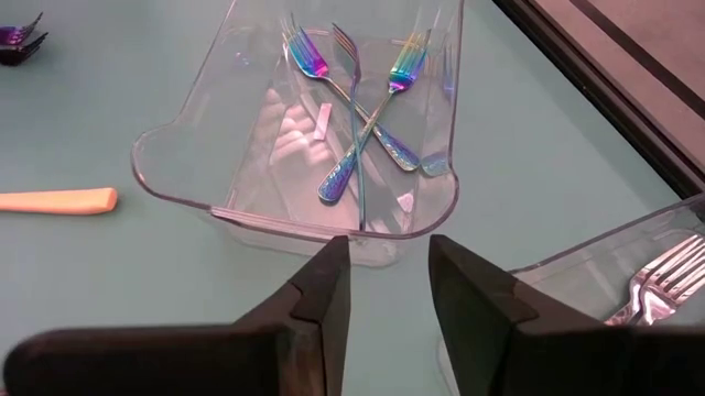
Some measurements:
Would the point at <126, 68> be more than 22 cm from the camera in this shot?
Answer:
yes
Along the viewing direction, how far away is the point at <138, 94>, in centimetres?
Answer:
33.0 cm or so.
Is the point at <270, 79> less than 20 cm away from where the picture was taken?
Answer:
no
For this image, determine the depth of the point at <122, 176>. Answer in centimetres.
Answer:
Depth: 29.4 cm.
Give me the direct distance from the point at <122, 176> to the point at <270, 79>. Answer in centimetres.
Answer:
Approximately 15.3 cm.
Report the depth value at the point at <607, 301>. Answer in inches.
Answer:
Estimated at 9.8 in.
